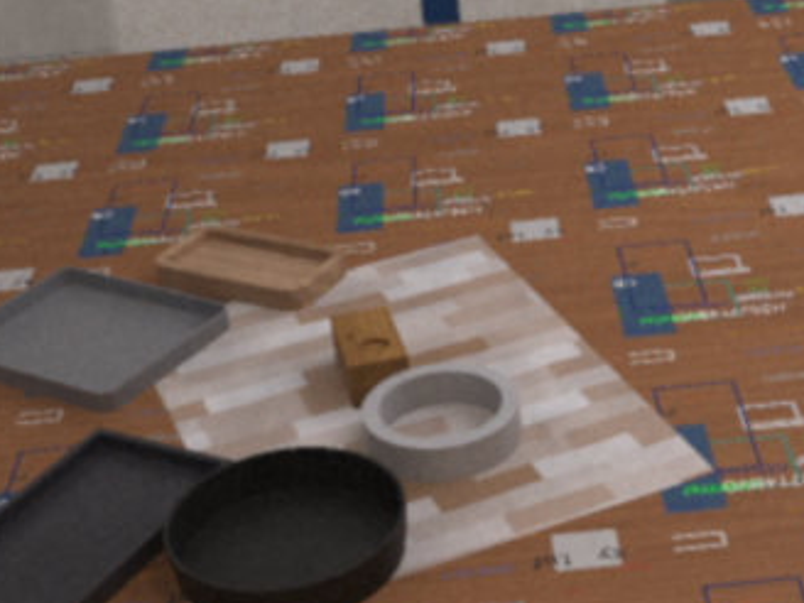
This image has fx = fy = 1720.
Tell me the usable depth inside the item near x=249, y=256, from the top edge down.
1 centimeter.
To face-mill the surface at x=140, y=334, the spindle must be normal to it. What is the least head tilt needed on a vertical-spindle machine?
0°.
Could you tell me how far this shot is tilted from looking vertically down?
62°.
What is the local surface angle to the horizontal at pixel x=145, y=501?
0°.
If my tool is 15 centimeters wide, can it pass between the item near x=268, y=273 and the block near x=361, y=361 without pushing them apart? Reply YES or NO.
NO.
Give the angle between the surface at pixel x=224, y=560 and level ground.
0°.
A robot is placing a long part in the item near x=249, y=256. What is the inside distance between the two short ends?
12 centimeters.
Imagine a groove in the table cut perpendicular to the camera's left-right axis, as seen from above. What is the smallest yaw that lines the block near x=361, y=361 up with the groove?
8°.
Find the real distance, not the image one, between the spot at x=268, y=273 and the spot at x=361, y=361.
20 centimeters.
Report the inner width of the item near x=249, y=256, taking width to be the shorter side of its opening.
5 centimeters.
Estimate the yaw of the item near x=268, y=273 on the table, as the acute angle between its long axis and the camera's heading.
55°.
